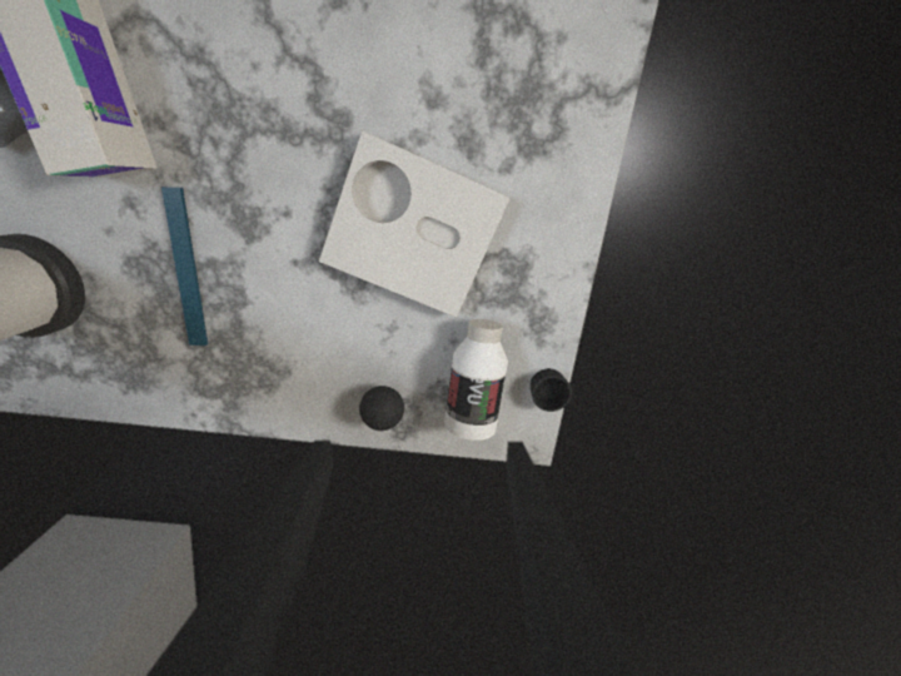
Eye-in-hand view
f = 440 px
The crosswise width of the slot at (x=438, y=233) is 1.9cm.
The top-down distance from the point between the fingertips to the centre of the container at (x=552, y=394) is 14.3cm.
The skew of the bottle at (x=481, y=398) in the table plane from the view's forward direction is 9°.
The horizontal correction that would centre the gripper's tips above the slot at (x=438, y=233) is 5.8cm.
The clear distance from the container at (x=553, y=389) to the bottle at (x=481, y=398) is 2.9cm.
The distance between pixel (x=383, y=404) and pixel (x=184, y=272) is 21.2cm.
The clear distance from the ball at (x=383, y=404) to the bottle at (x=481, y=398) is 3.9cm.
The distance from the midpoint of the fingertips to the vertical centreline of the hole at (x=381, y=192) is 9.9cm.
